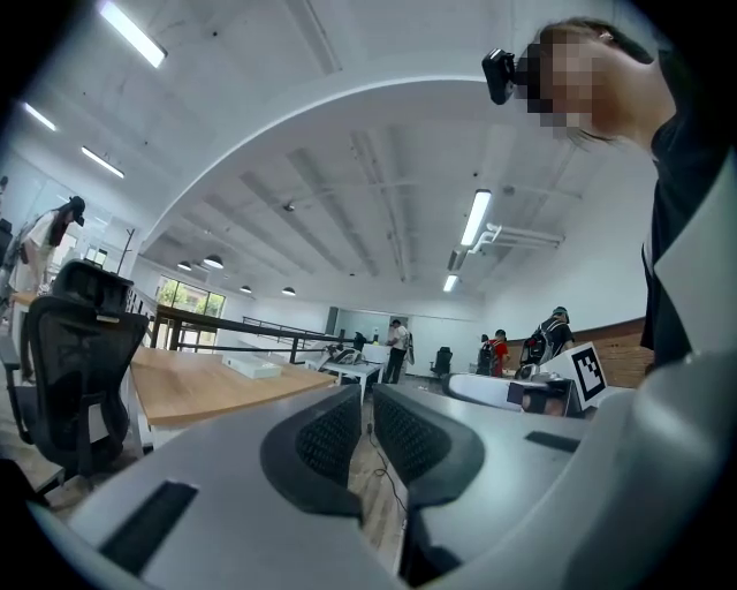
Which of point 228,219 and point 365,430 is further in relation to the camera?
point 228,219

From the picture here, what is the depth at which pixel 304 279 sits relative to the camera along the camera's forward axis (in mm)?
8054

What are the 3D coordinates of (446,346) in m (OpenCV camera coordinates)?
(2.826, 1.753, 5.825)

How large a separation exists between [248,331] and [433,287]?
621.9 centimetres

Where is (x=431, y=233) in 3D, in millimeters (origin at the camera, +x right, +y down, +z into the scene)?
(1446, -1449, 3688)

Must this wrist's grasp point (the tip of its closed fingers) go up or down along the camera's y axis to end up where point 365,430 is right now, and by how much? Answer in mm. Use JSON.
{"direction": "down", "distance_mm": 1555}

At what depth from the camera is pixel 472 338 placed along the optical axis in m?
5.577

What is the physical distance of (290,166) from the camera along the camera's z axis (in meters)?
2.504

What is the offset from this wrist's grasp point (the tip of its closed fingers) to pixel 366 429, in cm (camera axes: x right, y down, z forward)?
(-1.3, 156.0, 173.1)

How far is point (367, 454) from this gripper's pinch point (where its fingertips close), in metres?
1.995

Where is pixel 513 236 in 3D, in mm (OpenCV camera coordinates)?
(2283, -951, 2193)

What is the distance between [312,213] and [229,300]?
7525mm

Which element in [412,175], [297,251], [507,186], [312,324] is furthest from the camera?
[312,324]

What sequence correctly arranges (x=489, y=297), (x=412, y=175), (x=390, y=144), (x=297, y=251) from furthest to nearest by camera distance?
(x=297, y=251), (x=489, y=297), (x=412, y=175), (x=390, y=144)

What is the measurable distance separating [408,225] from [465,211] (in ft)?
4.080

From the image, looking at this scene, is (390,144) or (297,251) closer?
(390,144)

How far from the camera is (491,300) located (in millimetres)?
4962

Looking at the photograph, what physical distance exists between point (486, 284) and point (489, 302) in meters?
0.630

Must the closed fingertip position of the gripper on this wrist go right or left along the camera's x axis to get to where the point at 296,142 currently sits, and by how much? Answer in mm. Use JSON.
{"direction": "left", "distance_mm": 462}

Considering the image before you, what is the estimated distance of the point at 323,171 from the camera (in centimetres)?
265.3

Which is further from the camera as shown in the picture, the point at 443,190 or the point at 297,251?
the point at 297,251

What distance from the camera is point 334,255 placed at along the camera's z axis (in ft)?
20.407

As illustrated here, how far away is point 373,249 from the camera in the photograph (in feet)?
17.276

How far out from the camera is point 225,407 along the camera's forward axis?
1.539 ft

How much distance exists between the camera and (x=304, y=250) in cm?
601.8

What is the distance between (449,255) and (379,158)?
10.523 feet

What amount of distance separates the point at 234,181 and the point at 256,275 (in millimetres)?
6497
